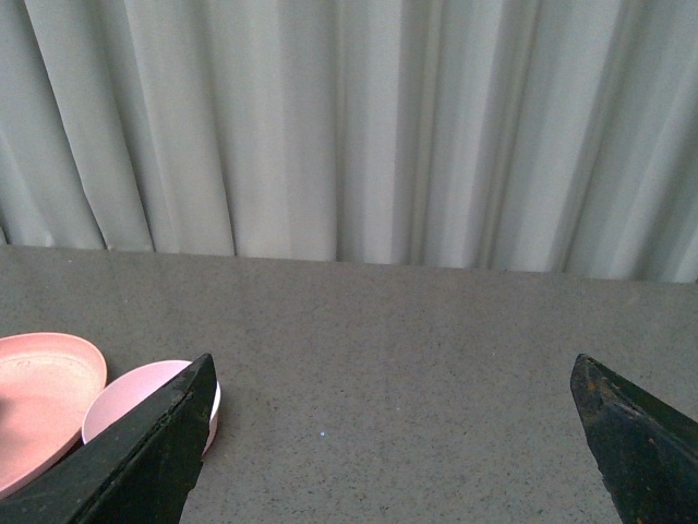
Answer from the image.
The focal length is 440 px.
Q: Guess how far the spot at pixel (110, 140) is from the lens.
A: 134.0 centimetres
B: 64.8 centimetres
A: B
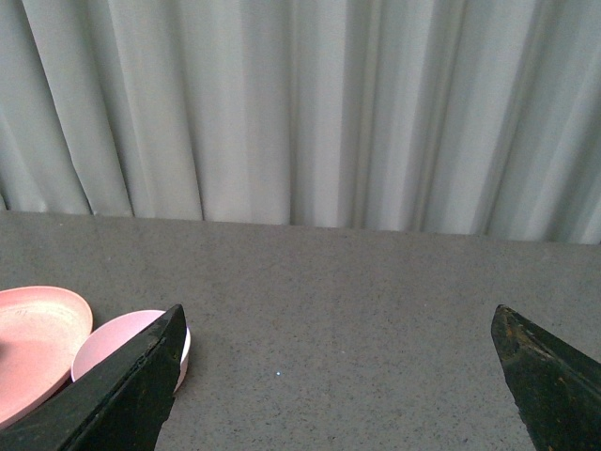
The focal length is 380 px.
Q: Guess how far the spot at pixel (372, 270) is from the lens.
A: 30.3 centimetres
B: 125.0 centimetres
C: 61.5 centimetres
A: C
